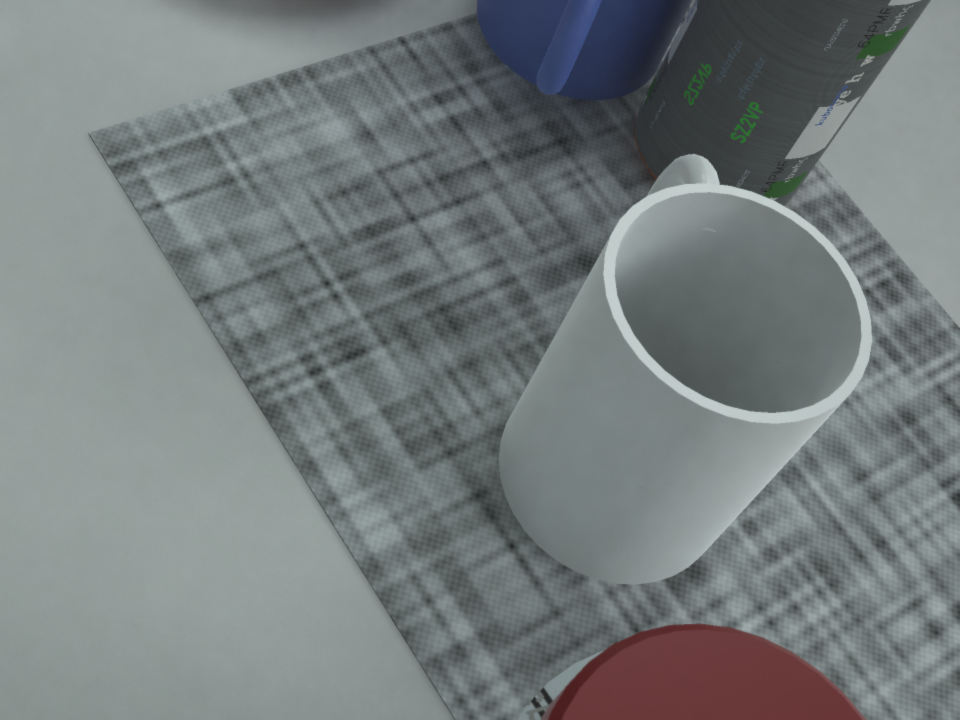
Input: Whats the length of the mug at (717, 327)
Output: 124 millimeters
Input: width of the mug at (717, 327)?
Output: 72 millimeters
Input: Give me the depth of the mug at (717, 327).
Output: 448 millimeters
